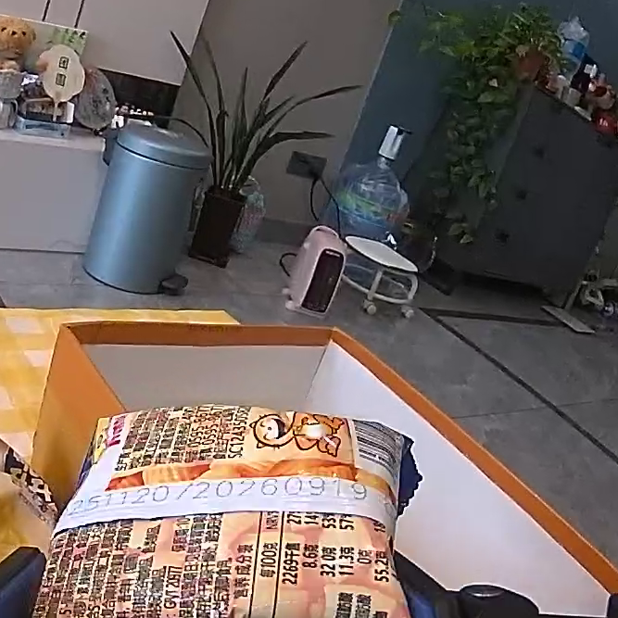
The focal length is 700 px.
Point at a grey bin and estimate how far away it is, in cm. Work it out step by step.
Pixel: (143, 213)
Endpoints: (124, 290), (166, 129)
Span in the image = √((166 - 124)² + (290 - 129)²) = 166 px
True span ≈ 40.2 cm
Distance = focal length · true span / span in the image = 700 · 40.2 / 166 = 169.5 cm
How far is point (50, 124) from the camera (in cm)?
161.5
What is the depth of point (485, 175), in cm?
232.1
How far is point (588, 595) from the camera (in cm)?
32.1
